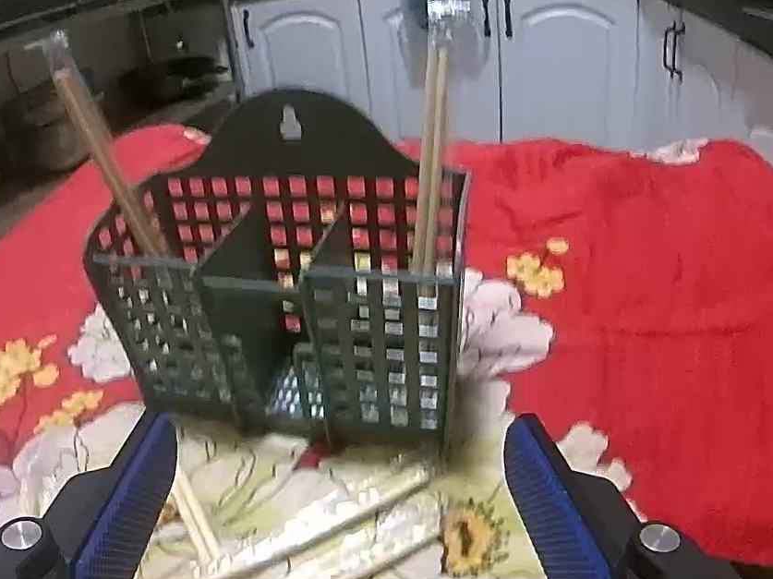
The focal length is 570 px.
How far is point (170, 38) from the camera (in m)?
1.783
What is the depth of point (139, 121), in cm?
146.5
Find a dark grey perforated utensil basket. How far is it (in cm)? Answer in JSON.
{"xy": [353, 345], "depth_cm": 24.3}
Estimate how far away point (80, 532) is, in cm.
7.5
